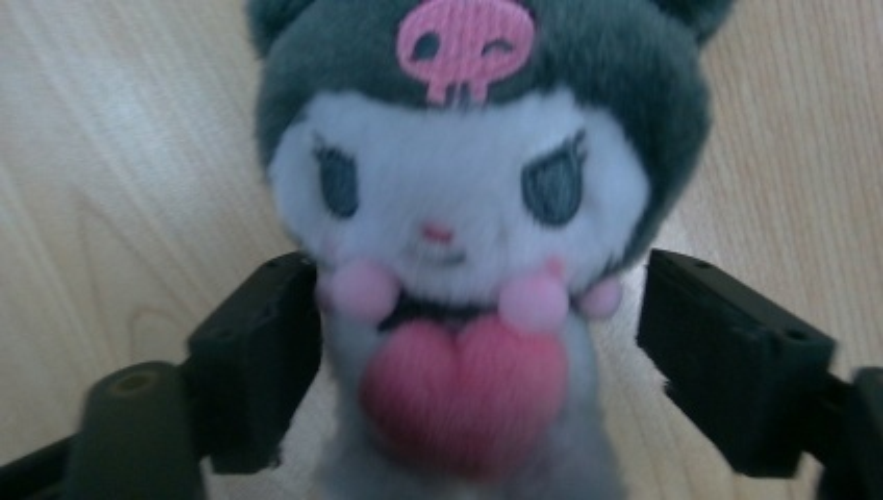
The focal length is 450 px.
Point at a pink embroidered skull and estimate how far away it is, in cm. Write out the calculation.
Pixel: (465, 44)
Opposite edges: (398, 52), (530, 52)
Size in the image = 530 - 398 = 132 px
Real size ≈ 1.6 cm
Distance = focal length · real size / size in the image = 450 · 1.6 / 132 = 5.5 cm
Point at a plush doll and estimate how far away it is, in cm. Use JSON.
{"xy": [482, 128], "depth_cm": 5.6}
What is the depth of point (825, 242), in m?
0.112
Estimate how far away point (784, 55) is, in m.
0.105
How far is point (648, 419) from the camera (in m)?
0.120
